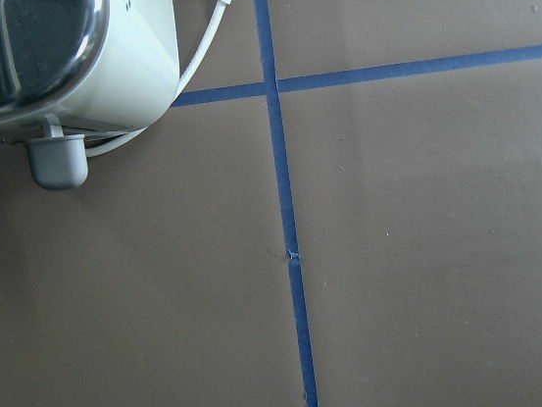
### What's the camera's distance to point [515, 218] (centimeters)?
roughly 36.6 centimeters

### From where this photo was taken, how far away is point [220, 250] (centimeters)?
roughly 36.6 centimeters

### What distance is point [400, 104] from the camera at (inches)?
roughly 14.0 inches

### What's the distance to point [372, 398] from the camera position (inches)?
roughly 14.9 inches

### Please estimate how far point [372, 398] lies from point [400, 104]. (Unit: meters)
roughly 0.241 meters

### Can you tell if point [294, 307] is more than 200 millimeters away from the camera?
yes

